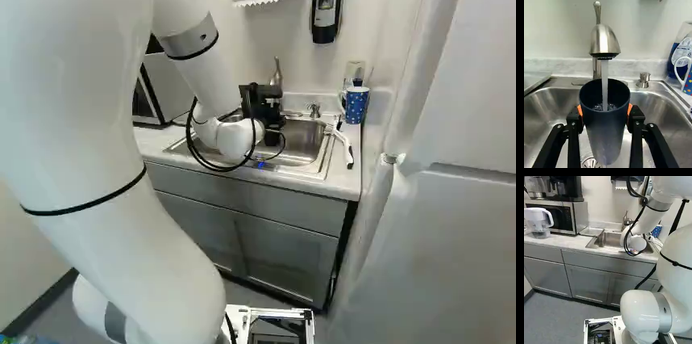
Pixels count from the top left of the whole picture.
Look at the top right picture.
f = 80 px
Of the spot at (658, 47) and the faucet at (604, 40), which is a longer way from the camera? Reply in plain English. Probably the spot at (658, 47).
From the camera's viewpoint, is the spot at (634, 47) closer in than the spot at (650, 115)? No
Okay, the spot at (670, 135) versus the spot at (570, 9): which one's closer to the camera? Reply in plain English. The spot at (670, 135) is nearer the lens.
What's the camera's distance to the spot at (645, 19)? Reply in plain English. I'd estimate 359 mm.
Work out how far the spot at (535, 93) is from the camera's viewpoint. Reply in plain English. About 333 mm.
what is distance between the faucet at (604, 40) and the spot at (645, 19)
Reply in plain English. Around 355 mm.
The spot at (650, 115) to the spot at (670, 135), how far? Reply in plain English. Just about 92 mm.
